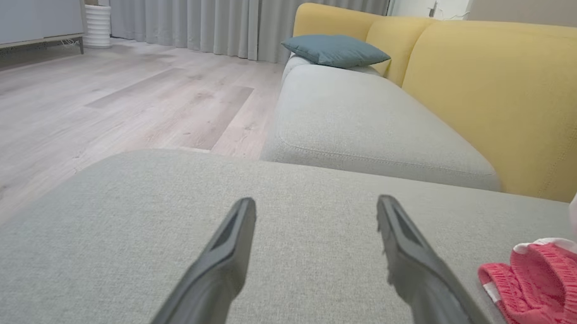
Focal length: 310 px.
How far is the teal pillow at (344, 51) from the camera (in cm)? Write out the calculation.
Real size ≈ 51.9 cm
Edges: (291, 51), (382, 51)
Apparent size = 382 - 291 = 91 px
Depth = focal length · real size / apparent size = 310 · 51.9 / 91 = 176.8 cm
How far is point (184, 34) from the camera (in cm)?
349.3
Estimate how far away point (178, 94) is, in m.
1.93
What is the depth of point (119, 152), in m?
1.18
